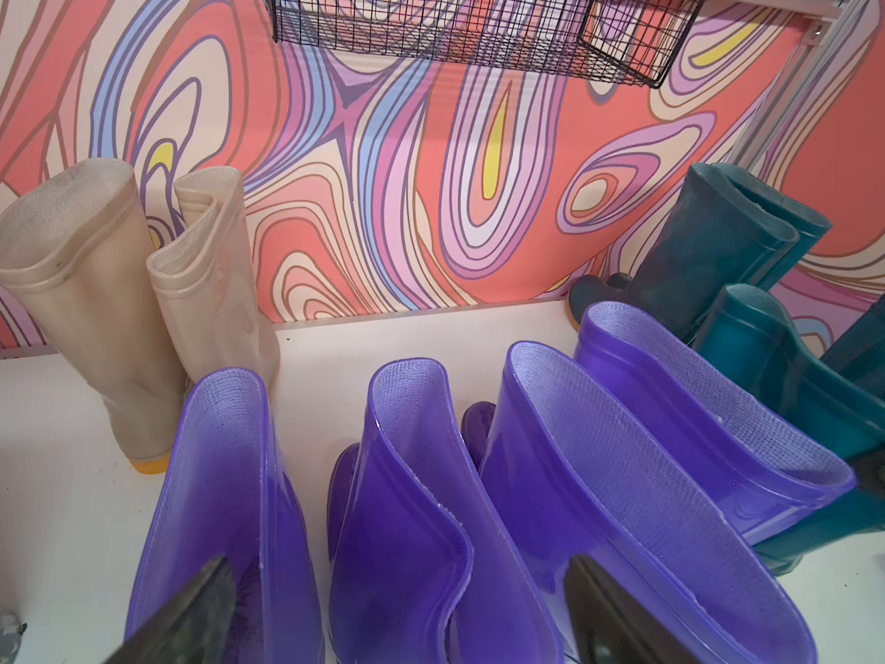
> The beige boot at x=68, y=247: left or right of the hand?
Left.
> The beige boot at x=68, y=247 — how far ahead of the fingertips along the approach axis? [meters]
~0.204 meters.
